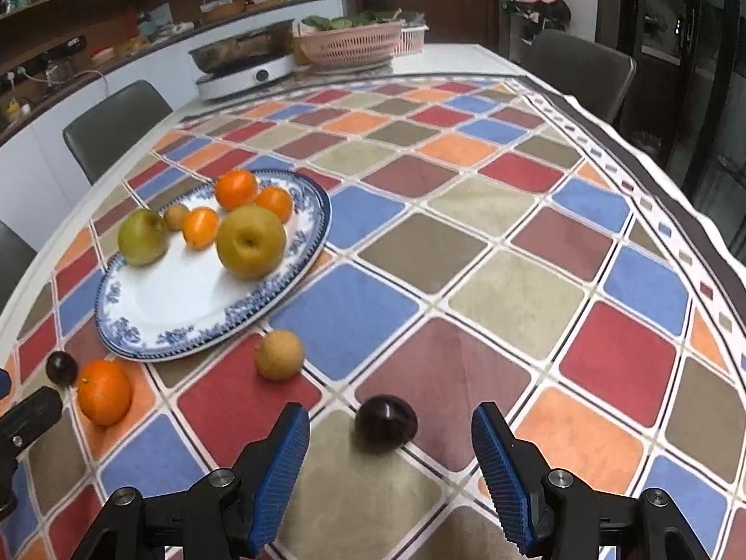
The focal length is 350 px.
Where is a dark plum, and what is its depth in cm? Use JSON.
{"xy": [386, 424], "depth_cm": 14.1}
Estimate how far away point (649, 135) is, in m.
1.427
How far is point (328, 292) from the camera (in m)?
0.220
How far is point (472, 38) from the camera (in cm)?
172.5
